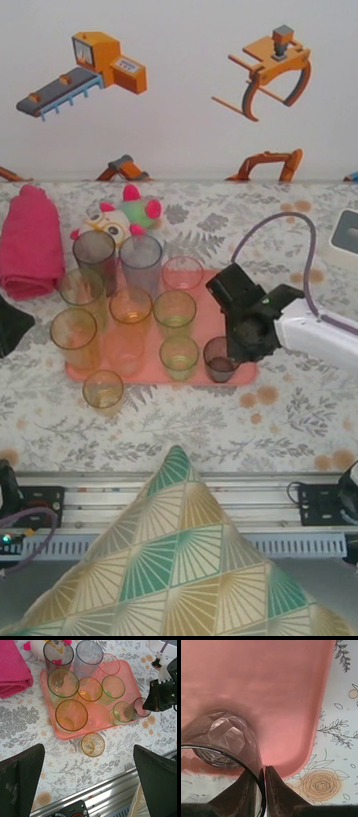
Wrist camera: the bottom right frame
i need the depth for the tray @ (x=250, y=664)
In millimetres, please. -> Depth: 164 mm.
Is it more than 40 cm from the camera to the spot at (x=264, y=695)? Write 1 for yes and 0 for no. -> 0
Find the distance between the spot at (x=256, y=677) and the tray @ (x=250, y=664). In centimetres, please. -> roughly 1.0 cm
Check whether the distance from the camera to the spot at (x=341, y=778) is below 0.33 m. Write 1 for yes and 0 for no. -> 1
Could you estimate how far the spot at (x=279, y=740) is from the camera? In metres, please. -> The camera is 0.189 m from the spot at (x=279, y=740).
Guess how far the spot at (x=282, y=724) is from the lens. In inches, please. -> I'd estimate 7.2 in.
